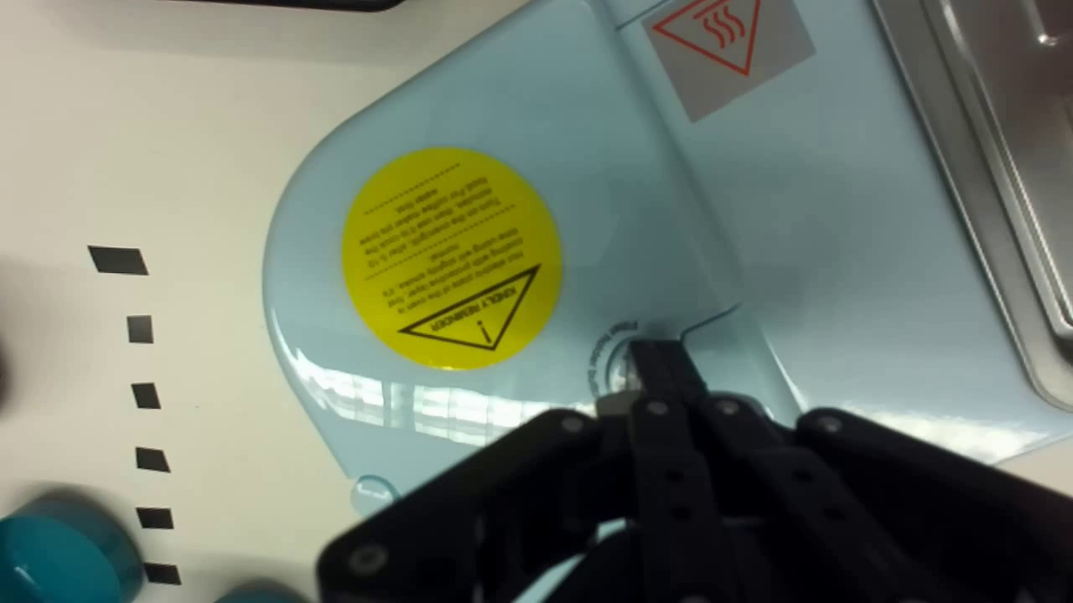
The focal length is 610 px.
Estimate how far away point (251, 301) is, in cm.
40.9
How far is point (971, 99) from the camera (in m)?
0.159
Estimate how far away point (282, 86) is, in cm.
36.9
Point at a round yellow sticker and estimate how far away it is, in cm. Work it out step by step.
Position in the image: (453, 258)
Opposite edges: (451, 147), (451, 369)
Size in pixels = 369 - 147 = 222 px
Physical size ≈ 6.7 cm
Depth = focal length · physical size / size in pixels = 610 · 6.7 / 222 = 18.4 cm
